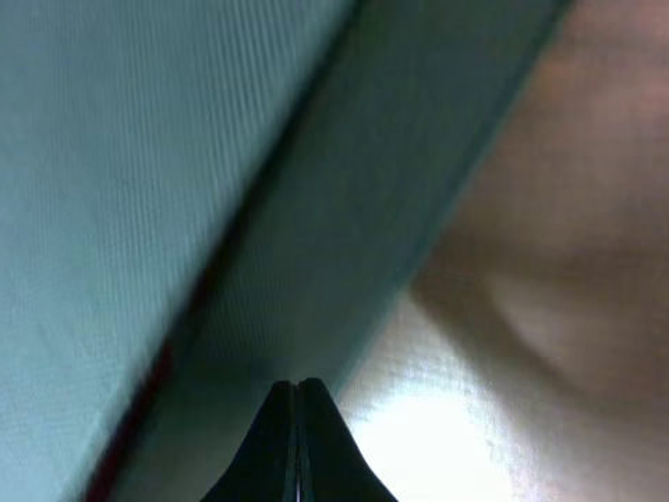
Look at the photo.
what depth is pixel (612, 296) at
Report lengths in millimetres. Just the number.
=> 112
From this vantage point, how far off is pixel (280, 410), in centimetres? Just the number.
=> 7.9
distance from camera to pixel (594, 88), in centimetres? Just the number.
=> 11.6
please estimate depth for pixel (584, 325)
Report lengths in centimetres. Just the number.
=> 11.4
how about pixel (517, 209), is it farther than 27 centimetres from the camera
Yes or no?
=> no
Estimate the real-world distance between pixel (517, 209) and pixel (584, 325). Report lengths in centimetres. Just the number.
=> 3.2
